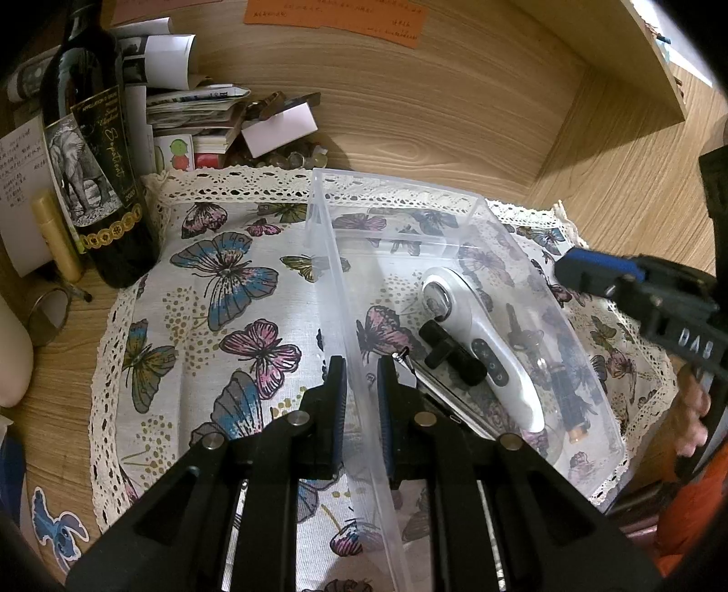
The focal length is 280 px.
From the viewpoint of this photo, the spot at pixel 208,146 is 19 centimeters away.
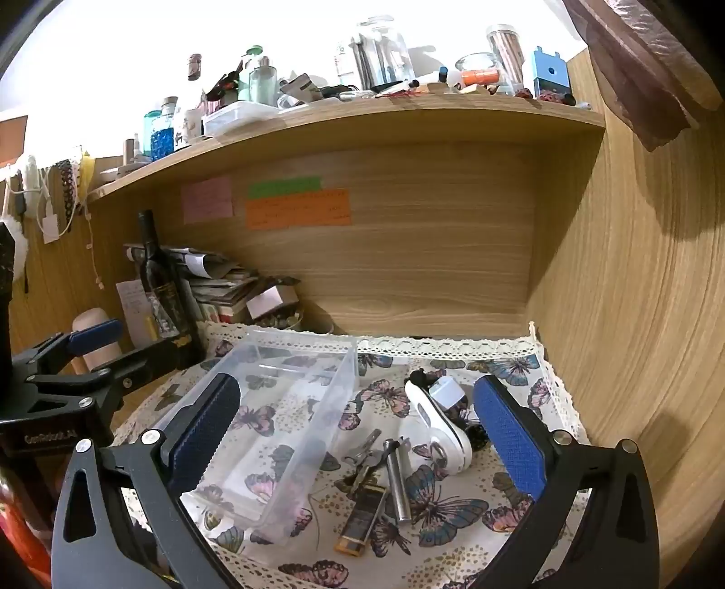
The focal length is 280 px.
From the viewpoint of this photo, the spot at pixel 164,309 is 38 centimeters away.
